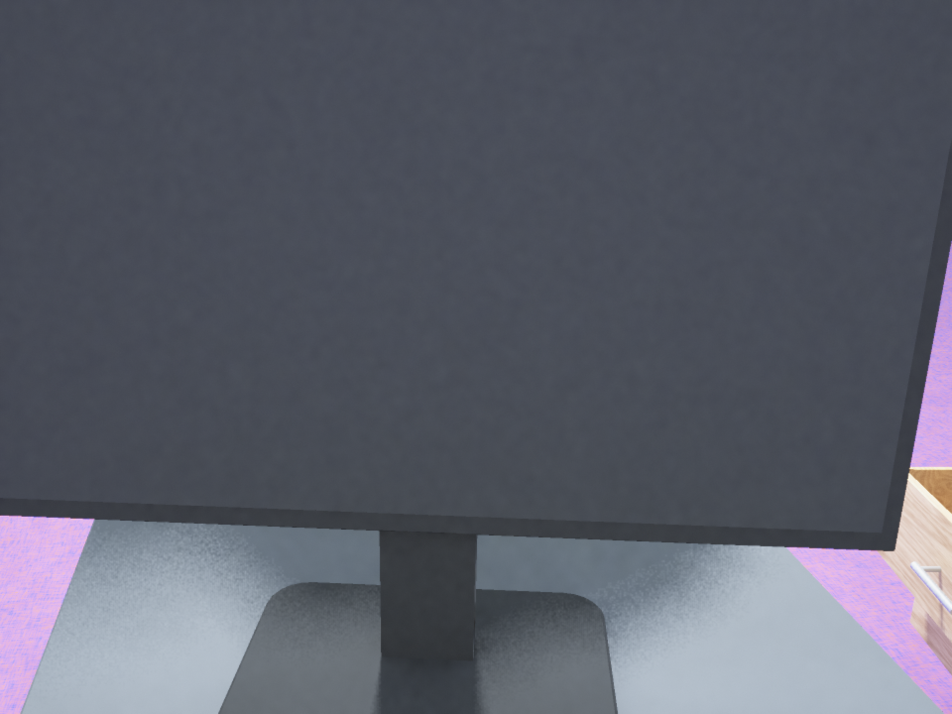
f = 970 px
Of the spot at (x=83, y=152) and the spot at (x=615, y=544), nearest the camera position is the spot at (x=83, y=152).
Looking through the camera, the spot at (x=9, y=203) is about 49 centimetres away.
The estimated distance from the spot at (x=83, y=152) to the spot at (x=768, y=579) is 52 centimetres.
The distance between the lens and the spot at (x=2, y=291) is 50 centimetres.
